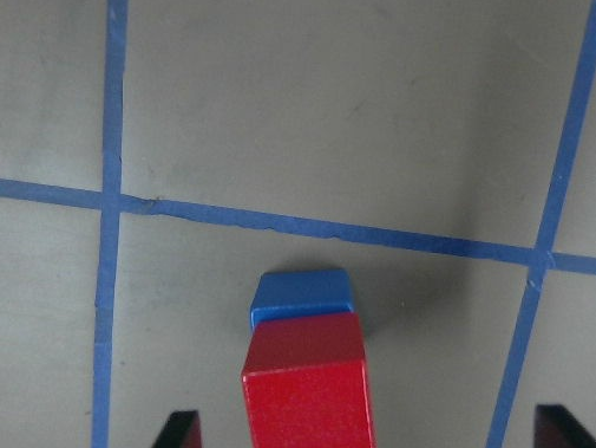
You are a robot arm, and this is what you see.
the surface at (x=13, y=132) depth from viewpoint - 29 centimeters
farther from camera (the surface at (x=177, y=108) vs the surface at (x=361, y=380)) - the surface at (x=177, y=108)
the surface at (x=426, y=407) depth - 32 centimeters
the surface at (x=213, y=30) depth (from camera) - 28 centimeters
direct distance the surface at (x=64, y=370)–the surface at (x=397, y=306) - 20 centimeters
